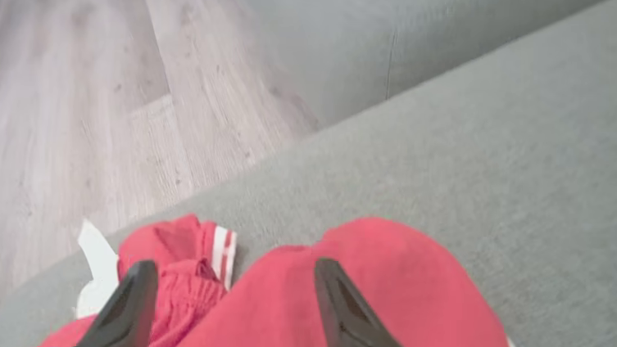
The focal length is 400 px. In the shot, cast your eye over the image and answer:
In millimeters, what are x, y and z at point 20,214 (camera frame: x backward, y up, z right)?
(-889, -93, -716)

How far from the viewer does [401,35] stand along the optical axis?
18.11 inches

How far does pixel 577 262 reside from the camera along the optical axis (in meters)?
0.208

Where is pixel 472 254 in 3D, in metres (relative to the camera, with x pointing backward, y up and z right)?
(-0.222, -0.043, 0.084)

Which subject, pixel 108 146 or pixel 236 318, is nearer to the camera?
pixel 236 318

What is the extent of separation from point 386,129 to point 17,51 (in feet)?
5.775

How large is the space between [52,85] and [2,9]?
106.6 centimetres

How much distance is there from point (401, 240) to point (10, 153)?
4.186ft

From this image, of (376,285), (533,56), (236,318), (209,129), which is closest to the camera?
(236,318)

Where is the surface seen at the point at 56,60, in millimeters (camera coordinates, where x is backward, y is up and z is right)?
(-1355, 409, -884)

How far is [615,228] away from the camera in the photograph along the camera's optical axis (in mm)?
216

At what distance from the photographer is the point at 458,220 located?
0.783 feet

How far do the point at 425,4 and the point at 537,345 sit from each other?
36.5 cm

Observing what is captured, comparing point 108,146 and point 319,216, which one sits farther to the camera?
point 108,146

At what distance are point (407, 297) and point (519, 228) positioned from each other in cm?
8.9

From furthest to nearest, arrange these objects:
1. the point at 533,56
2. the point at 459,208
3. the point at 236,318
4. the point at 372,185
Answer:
the point at 533,56
the point at 372,185
the point at 459,208
the point at 236,318

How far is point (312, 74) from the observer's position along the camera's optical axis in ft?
1.963

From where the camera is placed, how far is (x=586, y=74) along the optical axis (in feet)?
0.982

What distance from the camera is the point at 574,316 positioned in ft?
0.628

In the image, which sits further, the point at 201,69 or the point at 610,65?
the point at 201,69

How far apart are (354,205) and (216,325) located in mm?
142

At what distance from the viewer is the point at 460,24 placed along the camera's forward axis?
45.5 centimetres

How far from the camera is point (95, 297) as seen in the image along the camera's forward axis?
20.1 cm
